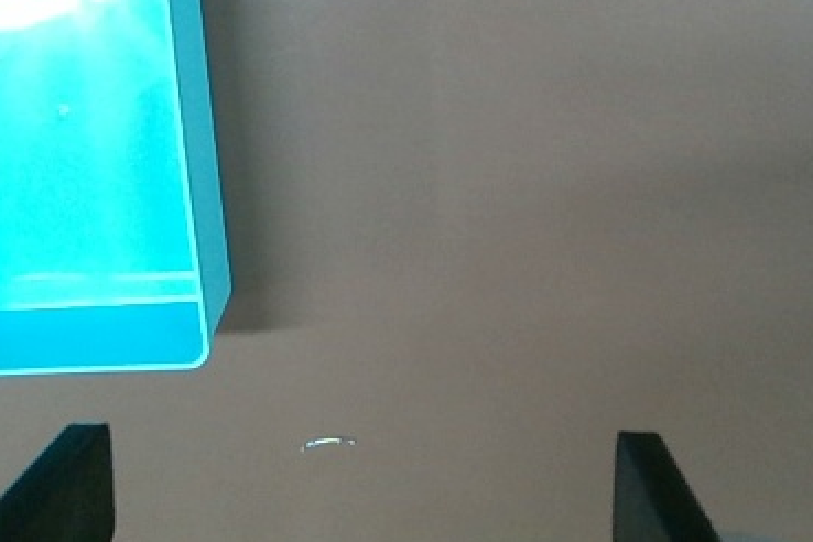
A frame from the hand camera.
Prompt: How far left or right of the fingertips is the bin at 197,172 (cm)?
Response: left by 14.0

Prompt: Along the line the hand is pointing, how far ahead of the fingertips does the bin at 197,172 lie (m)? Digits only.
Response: 0.414

